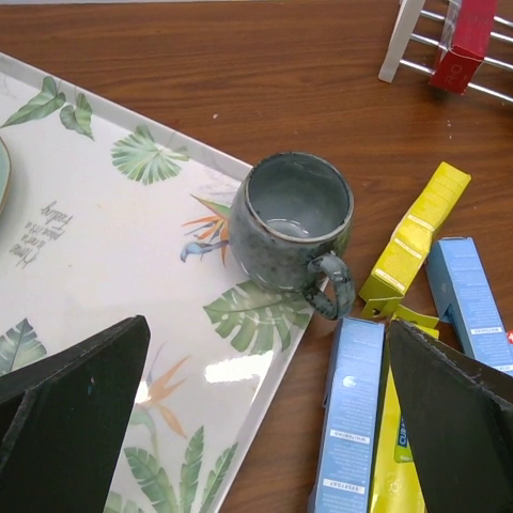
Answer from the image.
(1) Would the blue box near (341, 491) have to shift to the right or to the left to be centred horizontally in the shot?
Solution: Left
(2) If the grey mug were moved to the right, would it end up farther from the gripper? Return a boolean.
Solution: True
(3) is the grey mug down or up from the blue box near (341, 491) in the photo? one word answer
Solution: Up
